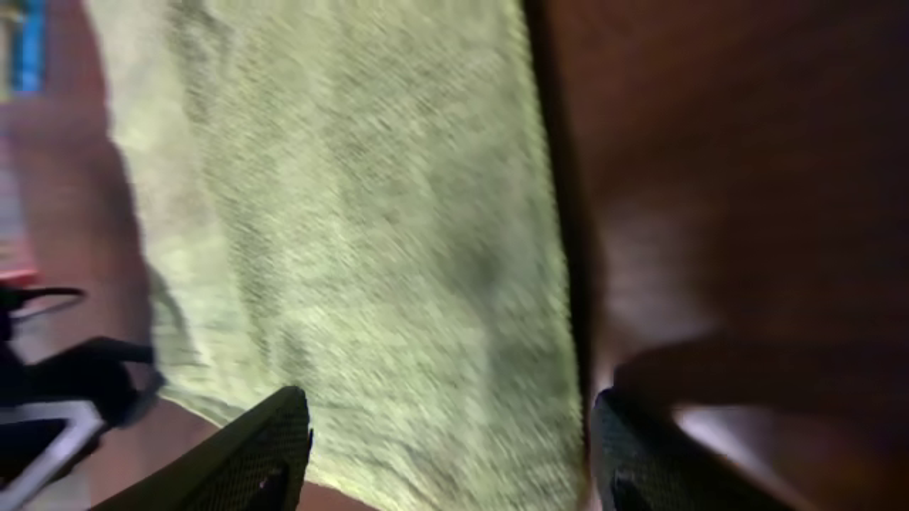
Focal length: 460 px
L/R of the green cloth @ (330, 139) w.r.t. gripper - Left
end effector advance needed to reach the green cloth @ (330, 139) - 6.0 cm
